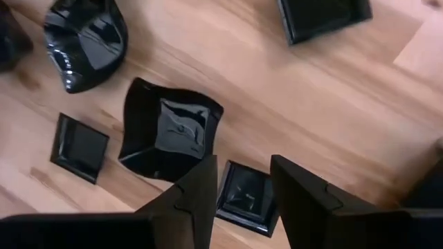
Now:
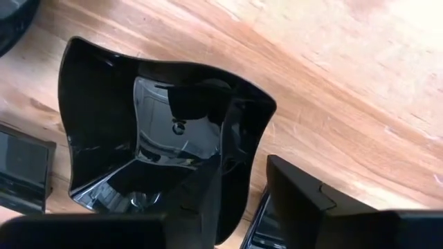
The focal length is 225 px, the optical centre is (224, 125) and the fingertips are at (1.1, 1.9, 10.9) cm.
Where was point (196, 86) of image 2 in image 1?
[189, 102]
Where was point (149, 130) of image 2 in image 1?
[165, 129]
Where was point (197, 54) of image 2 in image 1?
[190, 85]
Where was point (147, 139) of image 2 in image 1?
[162, 135]
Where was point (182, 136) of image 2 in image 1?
[182, 131]
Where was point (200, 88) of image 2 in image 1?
[190, 102]
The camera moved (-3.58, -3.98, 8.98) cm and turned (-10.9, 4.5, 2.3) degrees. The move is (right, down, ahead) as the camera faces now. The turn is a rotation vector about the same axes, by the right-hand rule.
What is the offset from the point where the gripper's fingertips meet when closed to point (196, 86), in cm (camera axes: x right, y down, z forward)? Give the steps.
Match in image 1: (189, 102)
Lens distortion: small
With the camera's turn undone = (189, 102) rotated by (10.9, -4.5, -2.3) degrees = (167, 58)
Shift in x = 167 − 196 = -29 px
Pixels from centre = 167 − 224 = -57 px
Depth = (focal length × move right − pixels from centre × move ahead) / shift = (225 × (-3.58) − (-57) × 8.98) / (-29) = (-805.5 − (-511.86)) / (-29) = -293.64 / (-29) = 10.1 cm
Right of the camera = (x − centre x) × depth / focal length = (196 − 224) × 10.1 / 225 = -1.3 cm
Down from the camera = (y − centre y) × depth / focal length = (86 − 125) × 10.1 / 225 = -1.8 cm
From the fingertips = (right, down, depth) − fingertips = (-1.3, -1.8, 10.1) − (1.1, 1.9, 10.9) = (-2.4, -3.7, -0.8) cm
Would closing now pinch that exact spot? no
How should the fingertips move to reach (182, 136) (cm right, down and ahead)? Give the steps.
Match in image 1: (182, 131)
Lens distortion: small
With the camera's turn undone = (182, 131) rotated by (10.9, -4.5, -2.3) degrees = (162, 90)
Shift in y = 90 − 136 = -46 px
Pixels from centre = 90 − 125 = -35 px
Depth = (focal length × move down − pixels from centre × move ahead) / shift = (225 × (-3.98) − (-35) × 8.98) / (-46) = (-895.5 − (-314.3)) / (-46) = -581.2 / (-46) = 12.6 cm
Right of the camera = (x − centre x) × depth / focal length = (182 − 224) × 12.6 / 225 = -2.4 cm
Down from the camera = (y − centre y) × depth / focal length = (136 − 125) × 12.6 / 225 = 0.6 cm
From the fingertips = (right, down, depth) − fingertips = (-2.4, 0.6, 12.6) − (1.1, 1.9, 10.9) = (-3.5, -1.3, 1.7) cm
Would closing now pinch that exact spot? no
